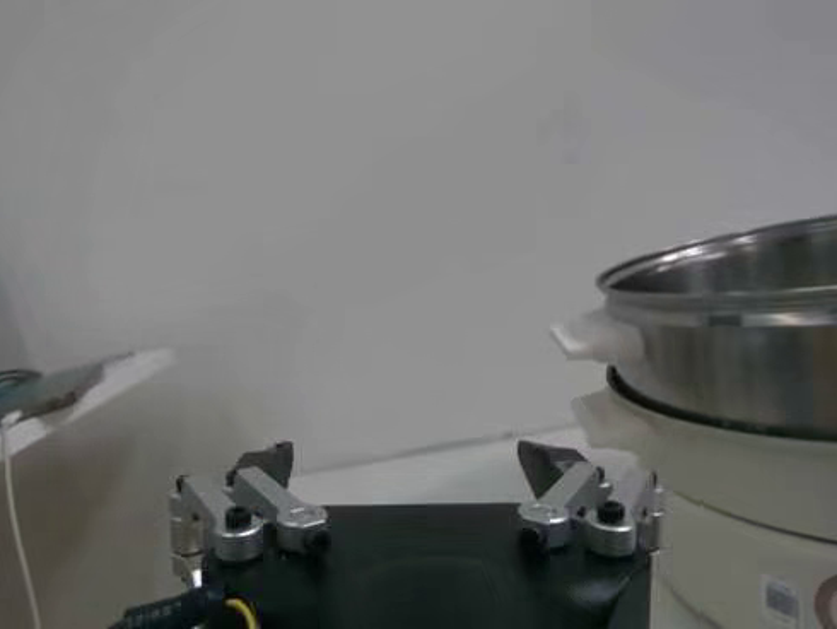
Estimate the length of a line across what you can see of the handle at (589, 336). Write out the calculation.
True span ~ 5.7 cm
Endpoints: (552, 336), (639, 336)
Apparent span = 639 - 552 = 87 px
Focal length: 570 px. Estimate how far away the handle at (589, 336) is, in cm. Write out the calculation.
Depth = focal length * true span / apparent span = 570 * 5.7 / 87 = 37.3 cm
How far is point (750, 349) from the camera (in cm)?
27.1
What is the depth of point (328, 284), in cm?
72.7
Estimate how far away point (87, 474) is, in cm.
82.1
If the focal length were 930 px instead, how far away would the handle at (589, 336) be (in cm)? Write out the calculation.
Depth = focal length * true span / apparent span = 930 * 5.7 / 87 = 60.9 cm
